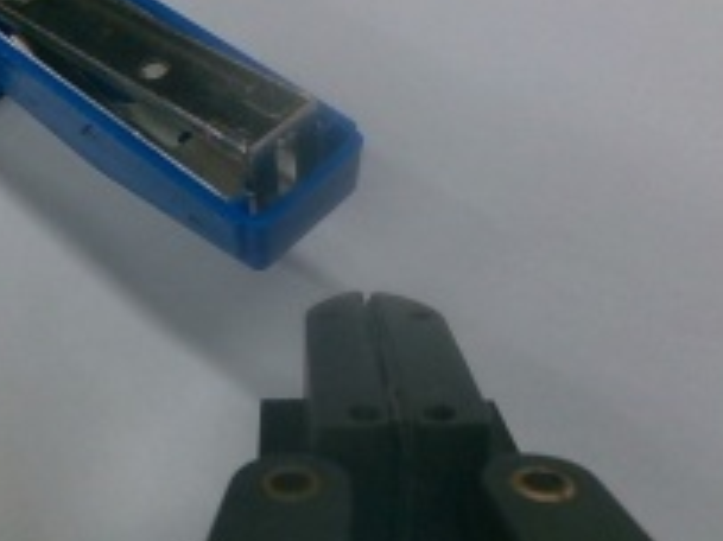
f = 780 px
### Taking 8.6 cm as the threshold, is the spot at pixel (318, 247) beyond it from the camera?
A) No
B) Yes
B

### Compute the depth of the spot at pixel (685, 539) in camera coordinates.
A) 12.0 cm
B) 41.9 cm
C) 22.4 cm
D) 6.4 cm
A

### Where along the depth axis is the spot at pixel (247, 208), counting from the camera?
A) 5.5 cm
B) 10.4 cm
B

